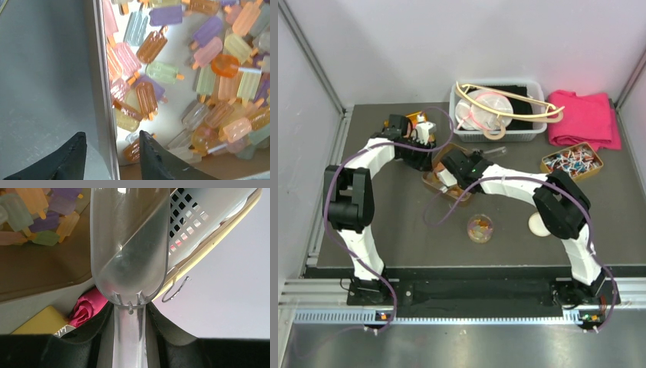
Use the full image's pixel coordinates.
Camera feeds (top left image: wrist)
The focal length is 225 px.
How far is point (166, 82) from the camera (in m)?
0.199
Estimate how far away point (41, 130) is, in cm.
18.7
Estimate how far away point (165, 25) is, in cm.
18.5
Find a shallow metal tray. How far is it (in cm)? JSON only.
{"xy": [103, 84], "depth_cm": 13.0}
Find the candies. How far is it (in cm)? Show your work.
Pixel: (210, 57)
Opposite edges: (195, 64), (221, 39)
Apparent size = √((221 − 195)² + (64 − 39)²) = 36 px
True size ≈ 3.1 cm
Depth = focal length × true size / apparent size = 225 × 3.1 / 36 = 19.4 cm
